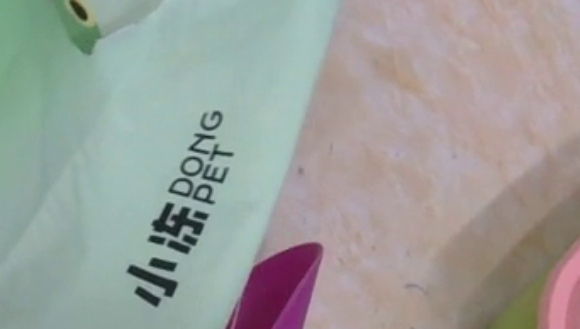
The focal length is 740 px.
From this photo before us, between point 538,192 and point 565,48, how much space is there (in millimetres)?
146

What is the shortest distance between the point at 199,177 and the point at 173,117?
0.73 inches

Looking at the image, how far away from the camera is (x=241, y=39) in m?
0.223

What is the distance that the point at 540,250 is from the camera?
22.64 inches

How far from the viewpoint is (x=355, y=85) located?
20.16 inches

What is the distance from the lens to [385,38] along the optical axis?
21.47 inches

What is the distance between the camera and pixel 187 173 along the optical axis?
0.198m

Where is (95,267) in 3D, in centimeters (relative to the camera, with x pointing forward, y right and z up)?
(18.1, -4.9, -2.6)

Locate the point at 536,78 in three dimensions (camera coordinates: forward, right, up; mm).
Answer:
(636, 187, 64)

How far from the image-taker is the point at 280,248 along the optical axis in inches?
17.09

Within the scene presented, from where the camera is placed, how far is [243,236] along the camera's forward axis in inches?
7.70

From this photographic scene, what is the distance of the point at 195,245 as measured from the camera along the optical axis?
191 millimetres

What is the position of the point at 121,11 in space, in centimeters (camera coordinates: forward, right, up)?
(26.8, -6.1, 5.6)

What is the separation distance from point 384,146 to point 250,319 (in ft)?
0.630

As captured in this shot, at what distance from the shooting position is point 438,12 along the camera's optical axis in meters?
0.588

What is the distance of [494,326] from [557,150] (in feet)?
0.607
